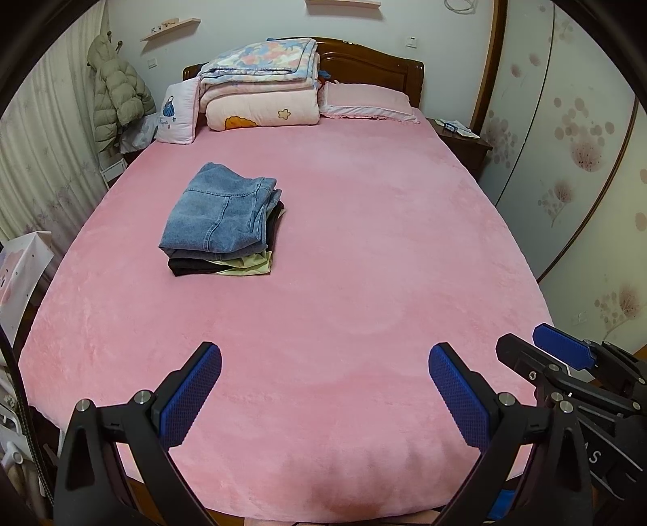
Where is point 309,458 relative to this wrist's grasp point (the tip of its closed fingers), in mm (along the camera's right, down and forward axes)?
(-20, 270, 197)

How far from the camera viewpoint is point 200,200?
1.809ft

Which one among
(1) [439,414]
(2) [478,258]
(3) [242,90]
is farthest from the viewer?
(3) [242,90]

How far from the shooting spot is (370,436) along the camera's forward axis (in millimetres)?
351

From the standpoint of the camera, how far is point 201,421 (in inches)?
14.03

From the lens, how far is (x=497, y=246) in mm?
665

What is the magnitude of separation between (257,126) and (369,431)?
1415mm

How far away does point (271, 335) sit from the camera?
1.576ft

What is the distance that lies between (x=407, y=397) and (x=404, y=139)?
120.3 cm

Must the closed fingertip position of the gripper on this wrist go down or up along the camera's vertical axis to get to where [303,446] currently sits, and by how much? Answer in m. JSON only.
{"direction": "down", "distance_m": 0.253}

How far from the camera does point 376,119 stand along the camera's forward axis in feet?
4.21

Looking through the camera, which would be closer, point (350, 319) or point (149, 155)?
point (350, 319)

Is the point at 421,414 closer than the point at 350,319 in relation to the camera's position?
Yes

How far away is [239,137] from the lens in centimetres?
108.7

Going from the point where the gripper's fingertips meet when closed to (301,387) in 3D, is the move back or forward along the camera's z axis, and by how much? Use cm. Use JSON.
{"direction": "forward", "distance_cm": 28.6}

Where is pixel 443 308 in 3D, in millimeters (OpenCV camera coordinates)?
(281, 82, 523)

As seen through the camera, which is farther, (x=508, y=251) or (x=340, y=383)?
(x=508, y=251)

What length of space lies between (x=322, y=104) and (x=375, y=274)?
49.20 inches

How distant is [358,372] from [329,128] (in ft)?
3.91

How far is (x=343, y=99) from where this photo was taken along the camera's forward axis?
1.27 meters

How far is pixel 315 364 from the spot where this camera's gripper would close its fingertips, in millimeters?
342

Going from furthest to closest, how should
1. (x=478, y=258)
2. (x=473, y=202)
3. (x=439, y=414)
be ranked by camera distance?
(x=473, y=202) > (x=478, y=258) > (x=439, y=414)

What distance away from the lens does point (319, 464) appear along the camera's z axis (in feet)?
1.05

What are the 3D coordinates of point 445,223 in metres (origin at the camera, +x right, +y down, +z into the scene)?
(0.396, -0.160, 0.716)

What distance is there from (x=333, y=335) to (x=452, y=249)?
1.435 ft

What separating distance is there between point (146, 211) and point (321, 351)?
0.81m

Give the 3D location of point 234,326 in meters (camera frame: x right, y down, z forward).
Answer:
(-0.180, 0.110, 0.487)
